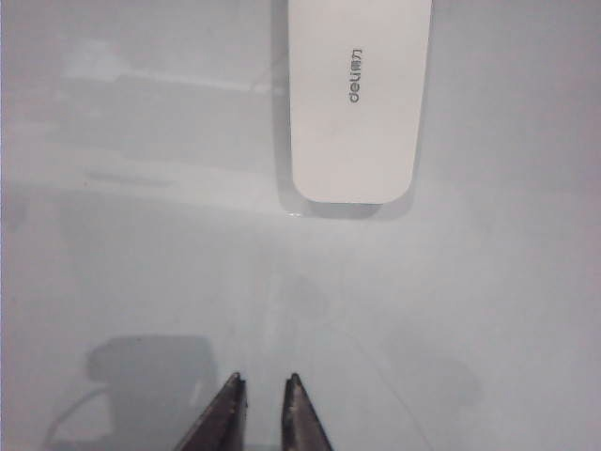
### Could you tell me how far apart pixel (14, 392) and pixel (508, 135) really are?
approximately 0.321 metres

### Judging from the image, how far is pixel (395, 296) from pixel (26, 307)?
approximately 0.206 metres

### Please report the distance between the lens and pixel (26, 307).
approximately 0.237 metres

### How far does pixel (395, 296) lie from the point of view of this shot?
approximately 0.245 metres

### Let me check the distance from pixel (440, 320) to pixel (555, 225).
approximately 0.083 metres

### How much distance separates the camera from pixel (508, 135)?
approximately 0.226 metres

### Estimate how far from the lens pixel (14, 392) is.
approximately 0.258 metres

